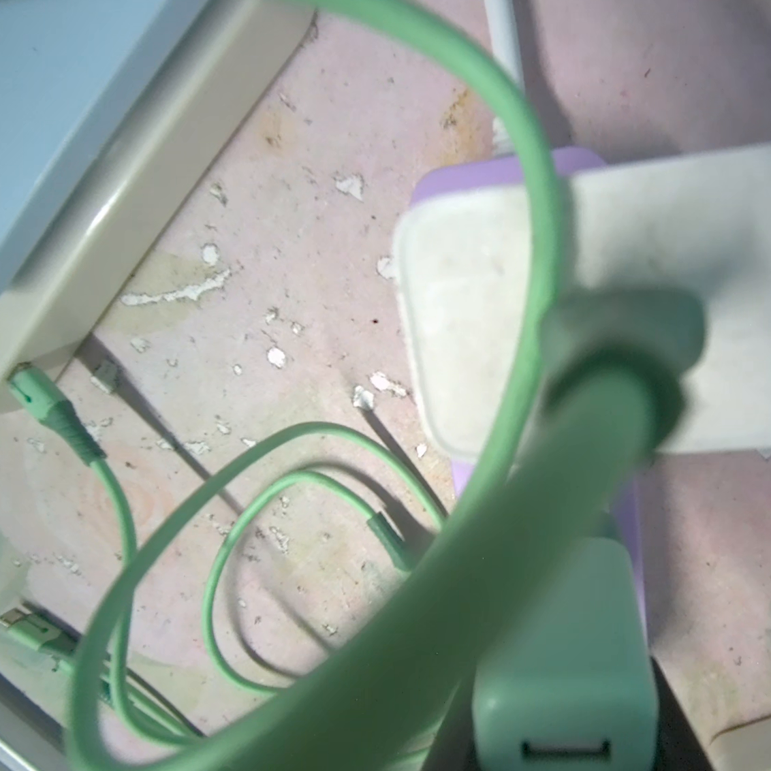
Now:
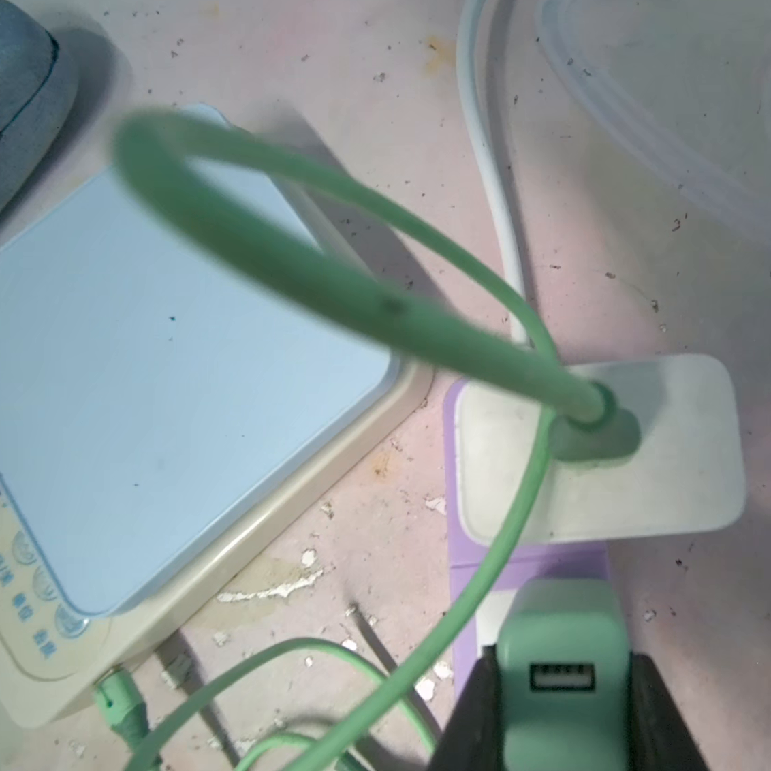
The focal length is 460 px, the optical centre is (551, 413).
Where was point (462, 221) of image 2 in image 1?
out of view
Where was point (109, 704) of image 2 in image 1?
[28, 399]
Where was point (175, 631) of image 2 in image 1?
[87, 334]
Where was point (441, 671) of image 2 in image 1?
[374, 378]
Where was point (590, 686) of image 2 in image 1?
on the gripper
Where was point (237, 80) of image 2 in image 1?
out of view
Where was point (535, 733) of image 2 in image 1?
on the gripper
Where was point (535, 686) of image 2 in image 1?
on the gripper
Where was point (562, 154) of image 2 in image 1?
out of view
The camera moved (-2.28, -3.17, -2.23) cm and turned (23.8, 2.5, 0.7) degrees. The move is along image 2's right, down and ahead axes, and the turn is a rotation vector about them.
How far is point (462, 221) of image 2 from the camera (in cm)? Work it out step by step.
In image 1: out of view, so can't triangulate
Depth by eye ≈ 17.6 cm
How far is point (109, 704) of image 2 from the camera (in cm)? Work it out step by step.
In image 1: (28, 399)
Lens distortion: small, but non-square pixels can throw off triangulation
Depth by eye ≈ 14.5 cm
